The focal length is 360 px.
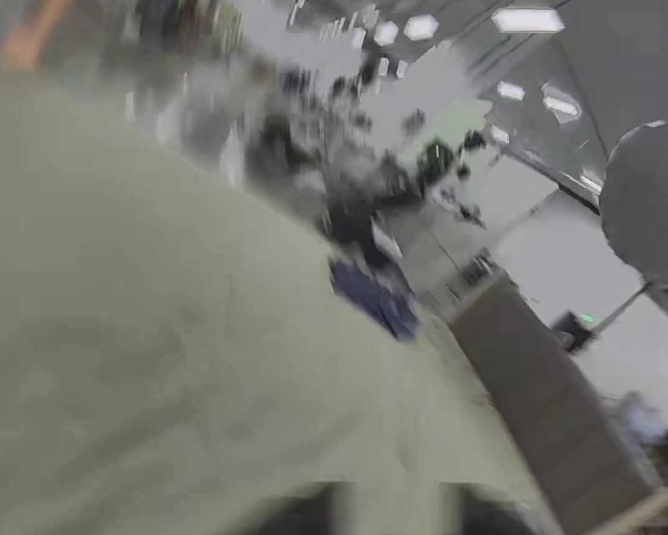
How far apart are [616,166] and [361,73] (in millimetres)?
3209

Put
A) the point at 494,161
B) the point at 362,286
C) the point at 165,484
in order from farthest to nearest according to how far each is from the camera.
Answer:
the point at 494,161 → the point at 362,286 → the point at 165,484

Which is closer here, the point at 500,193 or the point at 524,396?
the point at 524,396

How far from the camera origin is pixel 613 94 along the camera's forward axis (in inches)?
192.39

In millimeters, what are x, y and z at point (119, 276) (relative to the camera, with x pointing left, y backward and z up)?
(281, -418, 0)

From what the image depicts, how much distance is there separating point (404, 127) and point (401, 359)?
593.3 centimetres

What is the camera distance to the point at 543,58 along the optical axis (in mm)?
5957

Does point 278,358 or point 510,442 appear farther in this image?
point 510,442

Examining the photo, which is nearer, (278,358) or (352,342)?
(278,358)

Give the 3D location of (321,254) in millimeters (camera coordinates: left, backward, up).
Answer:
(37, -1068, 40)

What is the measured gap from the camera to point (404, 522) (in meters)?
0.415

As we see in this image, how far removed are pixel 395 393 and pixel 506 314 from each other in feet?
2.838

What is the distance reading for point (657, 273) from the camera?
1.143m

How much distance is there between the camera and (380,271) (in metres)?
3.136

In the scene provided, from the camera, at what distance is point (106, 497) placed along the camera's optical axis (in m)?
0.208

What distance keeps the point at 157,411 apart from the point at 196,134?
9.604 feet

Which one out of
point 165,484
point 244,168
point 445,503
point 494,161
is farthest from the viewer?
point 494,161

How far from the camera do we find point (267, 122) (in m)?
3.902

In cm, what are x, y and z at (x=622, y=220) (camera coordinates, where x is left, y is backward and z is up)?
(-135.4, -132.5, 29.7)

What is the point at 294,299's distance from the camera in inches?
28.33

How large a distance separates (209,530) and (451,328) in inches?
56.26

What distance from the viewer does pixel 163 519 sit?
22.7 cm

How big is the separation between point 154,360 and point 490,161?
3.933m
